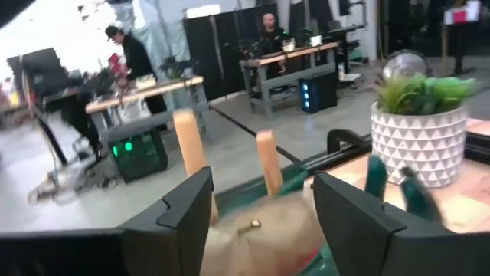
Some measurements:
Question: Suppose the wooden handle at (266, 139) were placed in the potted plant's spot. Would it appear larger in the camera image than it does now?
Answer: no

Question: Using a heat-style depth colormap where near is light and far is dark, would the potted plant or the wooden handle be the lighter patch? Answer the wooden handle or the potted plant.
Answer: the wooden handle

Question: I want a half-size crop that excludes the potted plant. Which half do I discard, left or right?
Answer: right

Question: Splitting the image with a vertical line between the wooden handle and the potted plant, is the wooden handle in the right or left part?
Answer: left

